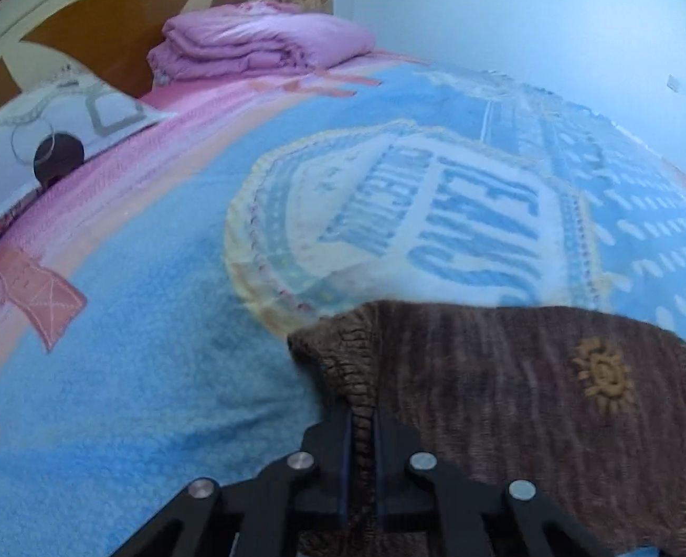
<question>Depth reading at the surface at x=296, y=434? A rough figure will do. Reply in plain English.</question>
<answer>The surface at x=296, y=434 sits about 12 cm away.</answer>
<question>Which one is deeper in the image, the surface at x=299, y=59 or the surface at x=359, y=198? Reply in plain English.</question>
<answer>The farther one is the surface at x=299, y=59.</answer>
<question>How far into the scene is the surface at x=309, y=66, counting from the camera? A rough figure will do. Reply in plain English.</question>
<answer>I'd estimate 56 cm.</answer>
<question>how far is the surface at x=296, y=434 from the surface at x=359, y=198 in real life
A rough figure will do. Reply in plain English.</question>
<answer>About 18 cm.</answer>
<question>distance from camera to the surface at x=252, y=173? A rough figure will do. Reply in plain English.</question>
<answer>Looks like 26 cm.</answer>
